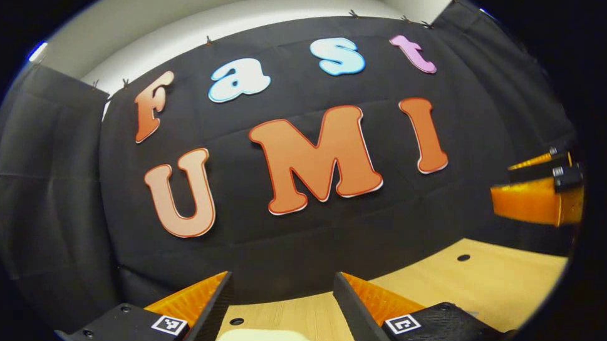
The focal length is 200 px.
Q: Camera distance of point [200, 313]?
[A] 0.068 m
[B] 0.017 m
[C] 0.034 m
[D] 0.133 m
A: A
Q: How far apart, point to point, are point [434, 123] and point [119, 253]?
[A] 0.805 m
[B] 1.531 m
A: B
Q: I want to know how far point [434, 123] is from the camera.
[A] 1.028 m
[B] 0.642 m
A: B
